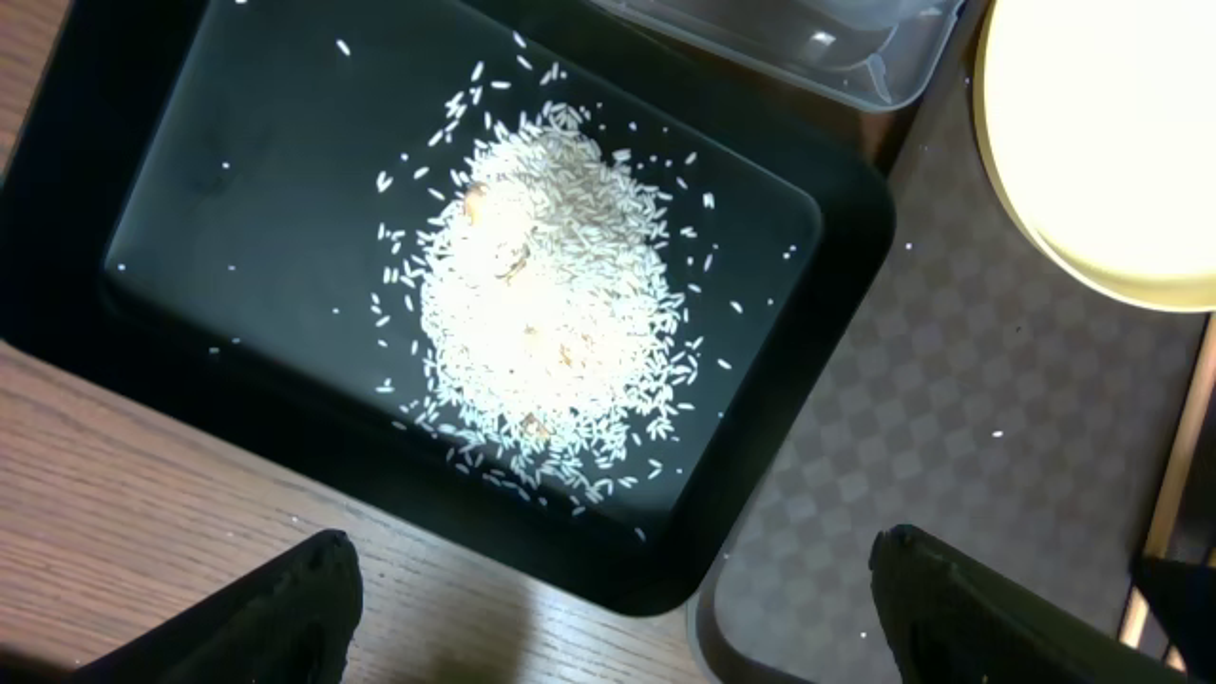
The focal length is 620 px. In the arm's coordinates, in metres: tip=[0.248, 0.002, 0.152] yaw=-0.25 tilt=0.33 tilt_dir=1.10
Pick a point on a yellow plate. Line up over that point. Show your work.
Yellow plate: pixel (1095, 120)
Going straight down, the gripper lands at: (580, 373)
Error right in the picture ≈ 0.209 m
Error up in the picture ≈ 0.105 m
Picture right, in the arm's axes = (cos(yaw), sin(yaw)) = (cos(-0.25), sin(-0.25)) = (0.969, -0.247)
Picture up, in the arm's axes = (-sin(yaw), cos(yaw)) = (0.247, 0.969)
Move = error right × picture right + error up × picture up = 0.209 × (0.969, -0.247) + 0.105 × (0.247, 0.969) = (0.228, 0.050) m
Goal = tip + move = (0.248, 0.002) + (0.228, 0.050) = (0.476, 0.052) m
Length of the move = √(0.228² + 0.050²) = 0.233 m
Lined up before the move (within 0.02 m)? 0.233 ≥ 0.02, so no
